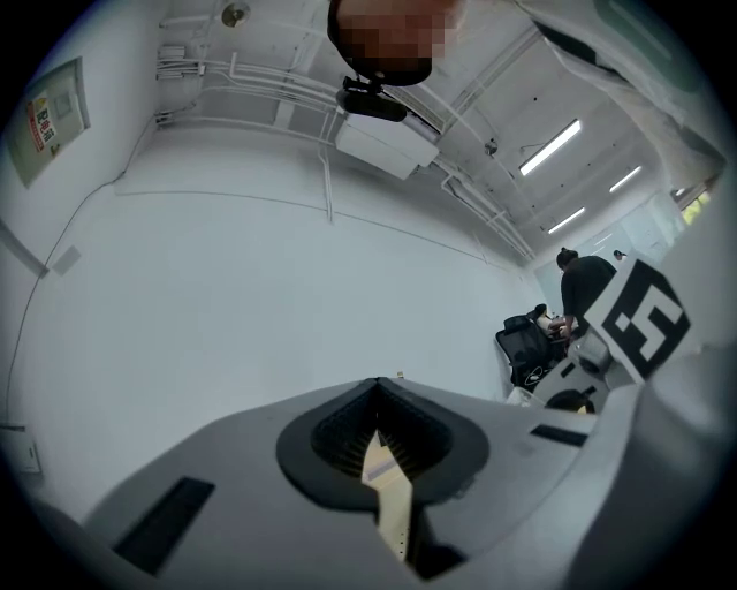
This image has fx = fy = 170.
In the actual world, the point at [443, 198] is how far from the point at [448, 227] in meters? Answer in JSON. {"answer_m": 0.96}
Kindly provide the distance between the point at [420, 250] and the point at [449, 217]. (in meters) Answer in JSON. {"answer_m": 1.42}
farther from camera: the point at [461, 189] or the point at [420, 250]? Answer in JSON. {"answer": "point at [461, 189]"}
